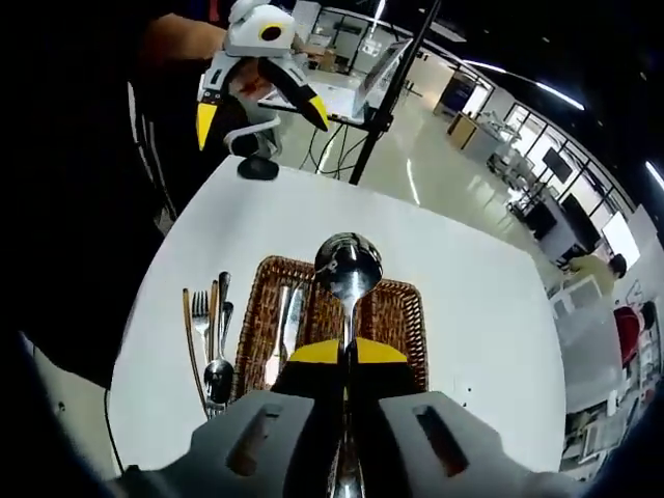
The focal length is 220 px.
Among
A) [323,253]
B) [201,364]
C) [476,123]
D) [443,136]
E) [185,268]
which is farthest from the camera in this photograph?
[443,136]

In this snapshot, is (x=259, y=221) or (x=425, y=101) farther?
(x=425, y=101)

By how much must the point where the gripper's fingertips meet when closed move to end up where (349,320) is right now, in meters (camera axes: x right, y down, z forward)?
(-0.009, -0.010, -0.006)

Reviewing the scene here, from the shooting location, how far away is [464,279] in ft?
1.589

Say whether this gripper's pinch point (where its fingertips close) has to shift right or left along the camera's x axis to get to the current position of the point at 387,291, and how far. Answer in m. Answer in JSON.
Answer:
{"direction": "right", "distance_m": 0.062}

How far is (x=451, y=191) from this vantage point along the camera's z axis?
2747mm

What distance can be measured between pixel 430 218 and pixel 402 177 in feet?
6.824

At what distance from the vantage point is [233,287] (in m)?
0.306

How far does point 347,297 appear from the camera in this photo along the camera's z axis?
0.427 feet

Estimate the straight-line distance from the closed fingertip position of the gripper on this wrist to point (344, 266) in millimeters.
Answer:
43

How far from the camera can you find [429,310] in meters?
0.396

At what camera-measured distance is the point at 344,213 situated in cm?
48.7

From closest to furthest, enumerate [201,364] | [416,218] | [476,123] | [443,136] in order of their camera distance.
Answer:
[201,364] → [416,218] → [476,123] → [443,136]

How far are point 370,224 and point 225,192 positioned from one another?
1.090ft

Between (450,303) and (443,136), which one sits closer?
(450,303)

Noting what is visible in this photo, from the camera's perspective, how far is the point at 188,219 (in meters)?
0.347

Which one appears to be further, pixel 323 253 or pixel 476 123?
pixel 476 123

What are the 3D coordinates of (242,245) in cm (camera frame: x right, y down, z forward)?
(-18.0, 0.7, 35.7)

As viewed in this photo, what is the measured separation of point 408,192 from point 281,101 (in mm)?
2080

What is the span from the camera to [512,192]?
152.27 inches

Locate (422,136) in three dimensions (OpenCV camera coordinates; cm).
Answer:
(156.0, -209.5, 381.7)

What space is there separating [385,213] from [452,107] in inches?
256.78

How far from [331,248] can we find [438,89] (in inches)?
277.73

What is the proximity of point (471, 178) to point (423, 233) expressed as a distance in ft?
12.206

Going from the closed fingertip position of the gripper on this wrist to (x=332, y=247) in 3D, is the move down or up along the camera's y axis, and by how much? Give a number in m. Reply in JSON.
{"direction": "up", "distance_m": 0.051}

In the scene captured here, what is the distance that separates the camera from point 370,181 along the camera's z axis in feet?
7.289

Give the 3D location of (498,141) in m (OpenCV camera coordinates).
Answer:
(3.394, -2.203, 3.579)
